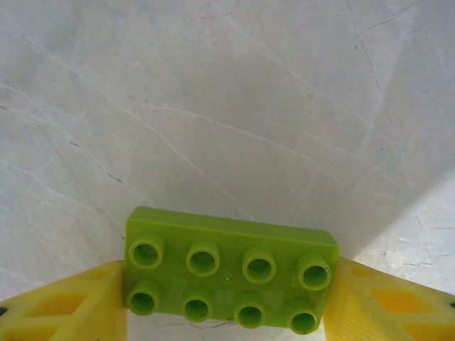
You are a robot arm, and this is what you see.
Longest visible extent of the lime green lego at pixel (200,268) (cm)? Leave out the unit. 6.0
Quick check: the lime green lego at pixel (200,268) wider than 1.7 centimeters? Write 1 for yes and 0 for no. 1
